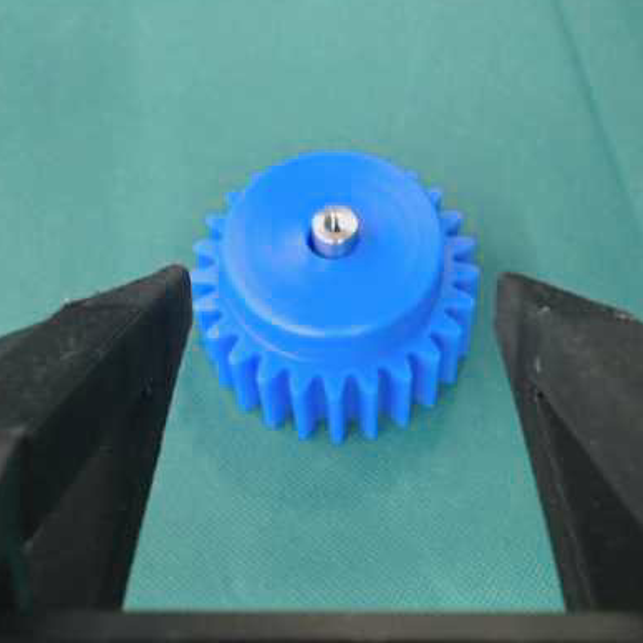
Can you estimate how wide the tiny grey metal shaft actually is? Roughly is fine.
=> Best guess: 13 mm.
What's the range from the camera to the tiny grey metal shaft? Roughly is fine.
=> Roughly 281 mm.
